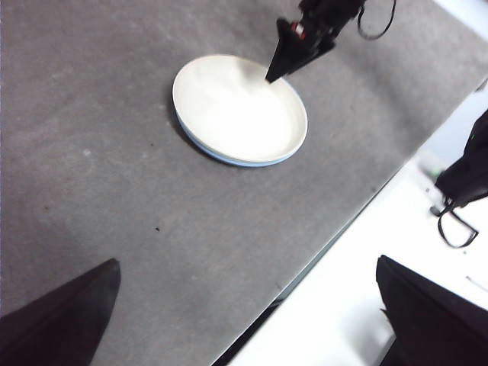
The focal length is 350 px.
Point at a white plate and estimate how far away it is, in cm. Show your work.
Position in the image: (245, 120)
Edge pixels: (173, 89), (305, 133)
Apparent size = sqrt((305 - 173)**2 + (133 - 89)**2) = 139 px
Actual size ~ 20.1 cm
Depth = focal length * actual size / apparent size = 350 * 20.1 / 139 = 50.6 cm
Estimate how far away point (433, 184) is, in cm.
55.6
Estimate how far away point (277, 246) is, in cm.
43.9
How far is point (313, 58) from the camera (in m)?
0.491
